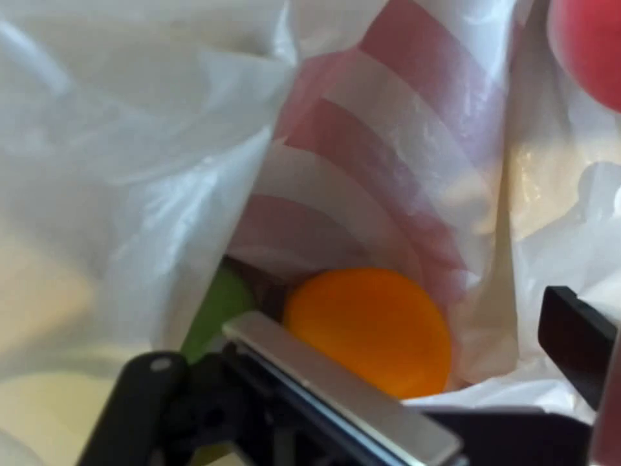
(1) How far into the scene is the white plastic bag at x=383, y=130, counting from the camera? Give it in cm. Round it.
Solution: Maybe 18cm.
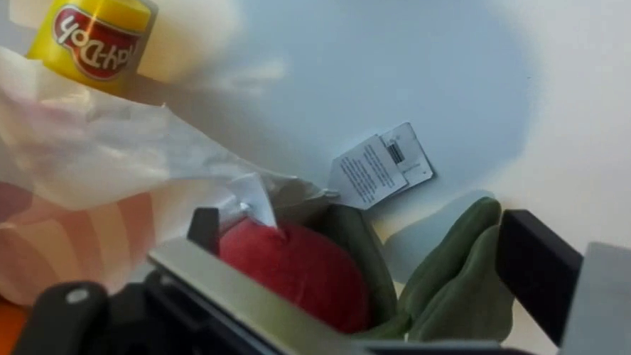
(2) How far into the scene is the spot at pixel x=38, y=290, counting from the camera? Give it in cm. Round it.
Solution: Maybe 30cm.
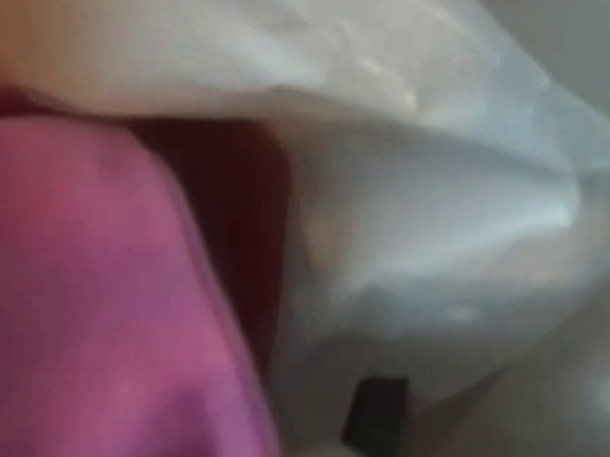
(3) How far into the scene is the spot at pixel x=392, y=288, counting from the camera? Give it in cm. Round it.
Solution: Maybe 15cm.
